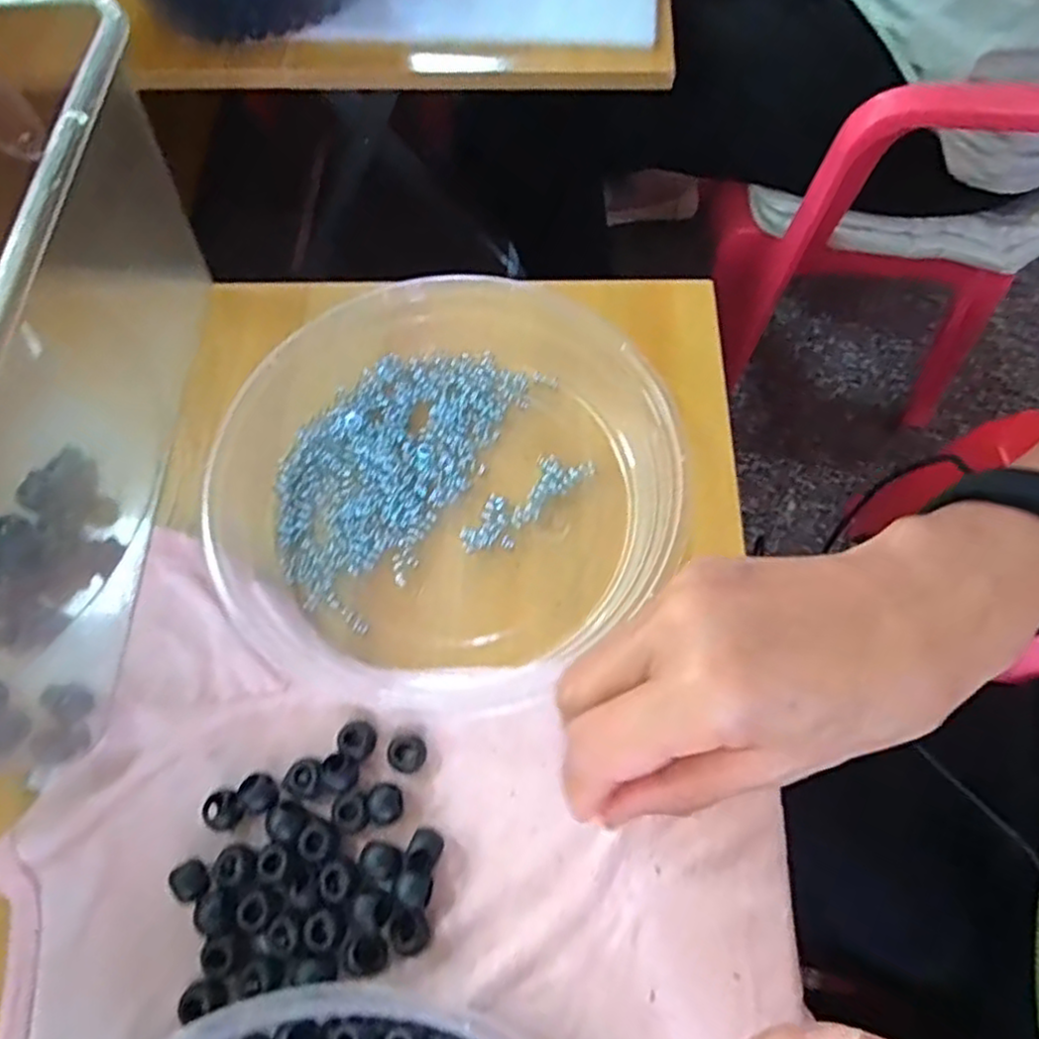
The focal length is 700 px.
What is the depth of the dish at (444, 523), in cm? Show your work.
Opposite edges: (202, 497), (687, 497)
Actual size: about 22.1 cm
Size in the image = 687 - 202 = 485 px
Depth = focal length * actual size / size in the image = 700 * 22.1 / 485 = 31.9 cm
